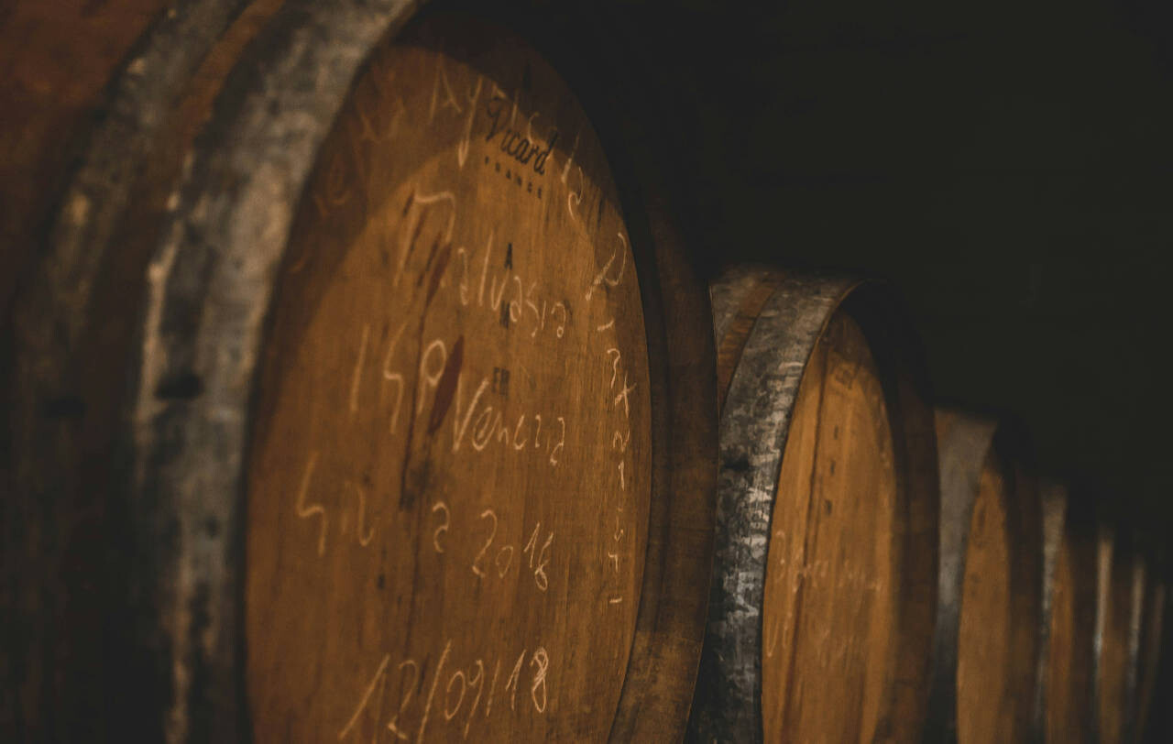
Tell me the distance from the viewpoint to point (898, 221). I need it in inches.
124 in
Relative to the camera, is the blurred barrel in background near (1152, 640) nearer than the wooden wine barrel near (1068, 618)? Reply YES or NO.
NO
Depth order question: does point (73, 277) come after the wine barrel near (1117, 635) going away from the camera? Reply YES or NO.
NO
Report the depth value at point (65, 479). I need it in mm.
1269 mm
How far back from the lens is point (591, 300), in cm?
156 cm
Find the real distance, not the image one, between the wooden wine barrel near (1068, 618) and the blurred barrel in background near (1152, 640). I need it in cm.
90 cm
